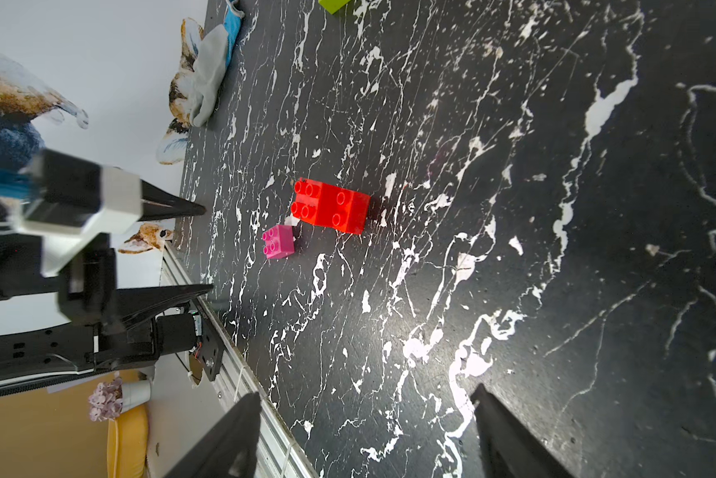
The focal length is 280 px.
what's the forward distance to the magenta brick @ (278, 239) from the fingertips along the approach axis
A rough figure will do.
approximately 23 centimeters
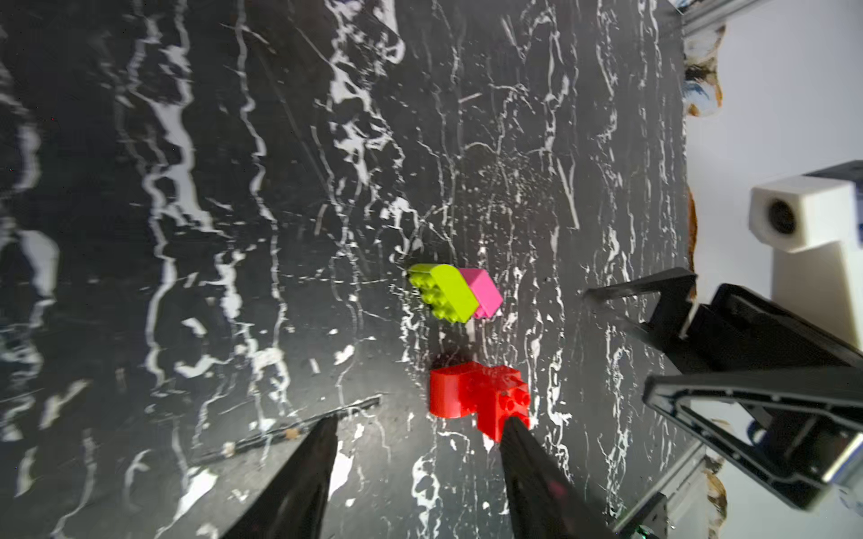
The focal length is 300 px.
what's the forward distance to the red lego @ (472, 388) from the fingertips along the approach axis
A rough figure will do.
approximately 10 centimeters
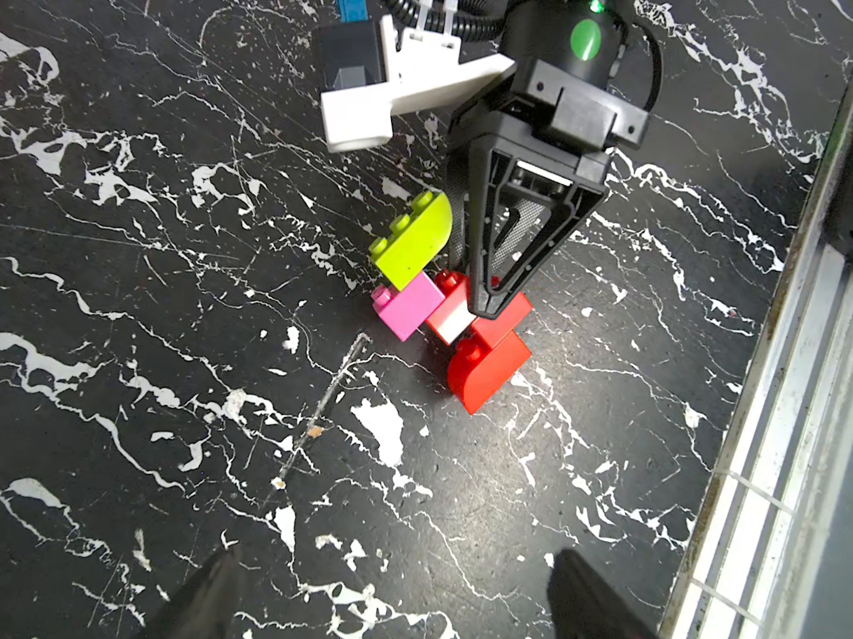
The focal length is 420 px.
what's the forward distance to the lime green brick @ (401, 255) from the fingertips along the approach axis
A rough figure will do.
approximately 15 centimeters
